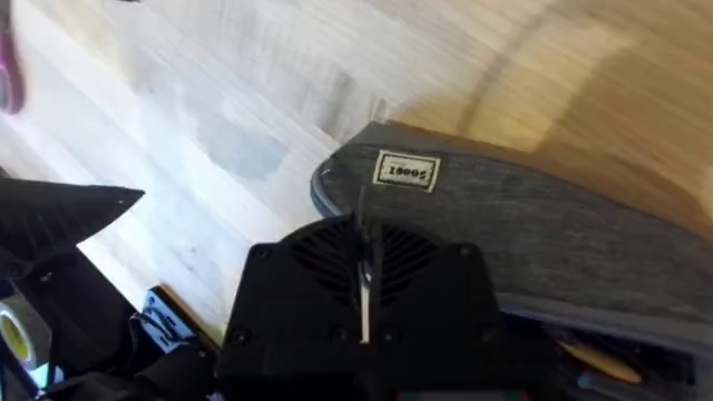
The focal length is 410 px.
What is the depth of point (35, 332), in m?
0.590
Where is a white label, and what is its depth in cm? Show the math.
Location: (409, 170)
Opposite edges: (376, 166), (436, 175)
Span in the image = √((436 − 376)² + (175 − 166)²) = 61 px
True span ≈ 3.4 cm
Distance from the camera = focal length × true span / span in the image = 410 × 3.4 / 61 = 22.9 cm
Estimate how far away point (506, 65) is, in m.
0.231
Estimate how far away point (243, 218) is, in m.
0.373
